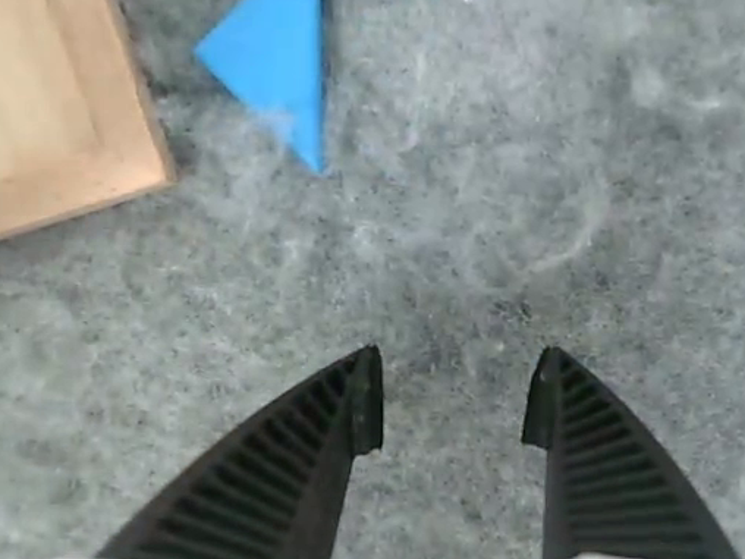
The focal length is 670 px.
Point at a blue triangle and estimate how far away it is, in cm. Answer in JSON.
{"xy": [276, 52], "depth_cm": 13.3}
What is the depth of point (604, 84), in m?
0.15
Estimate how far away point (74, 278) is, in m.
0.14
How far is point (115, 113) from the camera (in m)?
0.13
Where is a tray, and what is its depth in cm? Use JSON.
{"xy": [34, 85], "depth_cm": 13.3}
